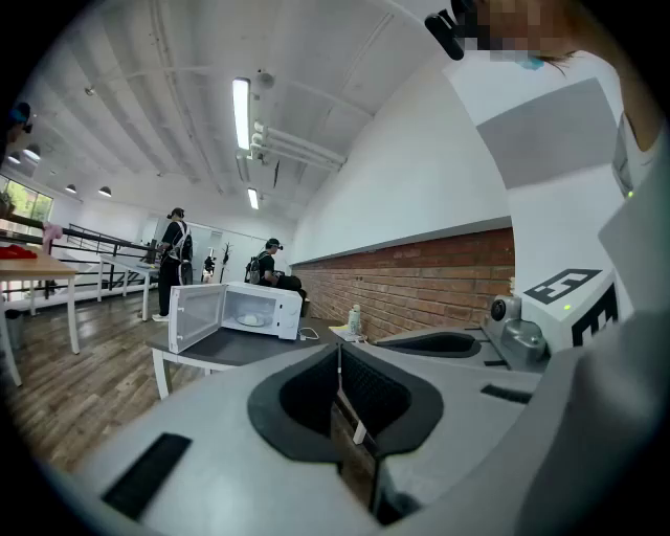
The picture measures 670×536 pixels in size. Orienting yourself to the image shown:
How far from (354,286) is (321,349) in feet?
4.424

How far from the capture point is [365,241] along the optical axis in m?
1.156

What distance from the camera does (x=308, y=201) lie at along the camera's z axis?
4.012 m

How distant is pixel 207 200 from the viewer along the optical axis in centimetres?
430.5

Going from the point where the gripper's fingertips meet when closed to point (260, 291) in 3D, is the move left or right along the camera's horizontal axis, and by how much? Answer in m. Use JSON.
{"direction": "left", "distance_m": 0.424}

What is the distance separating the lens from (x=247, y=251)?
4.888 meters

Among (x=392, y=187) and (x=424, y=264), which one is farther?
(x=392, y=187)

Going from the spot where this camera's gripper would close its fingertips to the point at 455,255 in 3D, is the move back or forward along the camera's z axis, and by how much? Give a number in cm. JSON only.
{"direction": "forward", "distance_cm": 52.8}

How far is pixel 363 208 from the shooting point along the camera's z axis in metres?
1.280

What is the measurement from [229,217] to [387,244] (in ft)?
18.313

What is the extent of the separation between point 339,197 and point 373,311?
144.4cm

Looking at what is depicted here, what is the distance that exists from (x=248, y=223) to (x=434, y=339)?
590.1cm

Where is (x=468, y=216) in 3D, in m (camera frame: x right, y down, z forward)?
(0.504, -0.190, 0.484)

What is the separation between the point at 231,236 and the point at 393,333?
5571 mm

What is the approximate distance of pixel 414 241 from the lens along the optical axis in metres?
0.829

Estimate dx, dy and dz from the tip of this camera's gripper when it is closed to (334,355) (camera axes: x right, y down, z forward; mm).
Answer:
(-9, 7, -12)

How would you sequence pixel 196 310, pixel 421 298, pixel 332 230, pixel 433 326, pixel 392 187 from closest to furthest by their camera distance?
1. pixel 196 310
2. pixel 433 326
3. pixel 421 298
4. pixel 392 187
5. pixel 332 230

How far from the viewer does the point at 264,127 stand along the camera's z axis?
1477 millimetres

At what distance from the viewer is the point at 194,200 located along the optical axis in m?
4.073

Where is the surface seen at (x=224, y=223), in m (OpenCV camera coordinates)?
(-3.725, -1.435, 4.588)

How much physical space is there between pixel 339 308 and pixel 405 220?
1.102 meters

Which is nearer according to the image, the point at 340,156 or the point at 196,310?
the point at 196,310

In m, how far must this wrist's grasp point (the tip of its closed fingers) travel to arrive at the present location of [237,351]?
0.720

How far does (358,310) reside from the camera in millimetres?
1139

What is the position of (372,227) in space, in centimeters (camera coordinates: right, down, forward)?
(26.5, -28.0, 111.6)

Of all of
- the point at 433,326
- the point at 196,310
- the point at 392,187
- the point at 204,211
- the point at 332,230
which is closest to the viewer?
the point at 196,310

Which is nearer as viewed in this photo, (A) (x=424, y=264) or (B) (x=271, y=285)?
(A) (x=424, y=264)
